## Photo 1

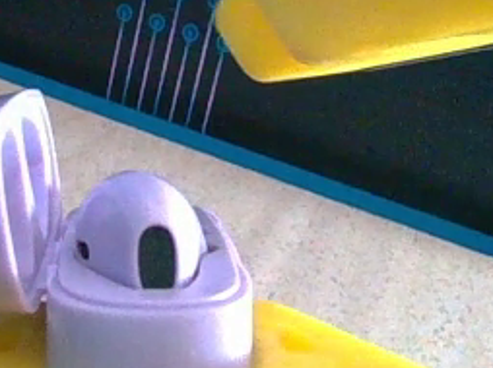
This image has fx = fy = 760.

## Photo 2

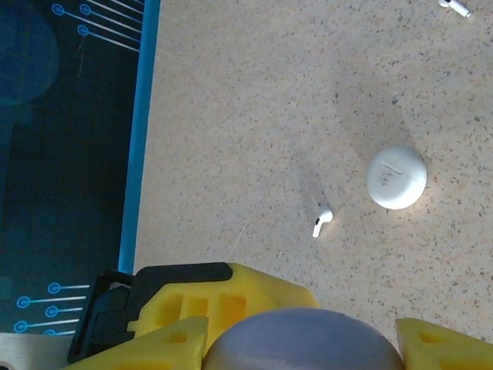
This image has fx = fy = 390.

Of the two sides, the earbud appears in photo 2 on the right.
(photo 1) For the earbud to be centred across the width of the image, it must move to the right.
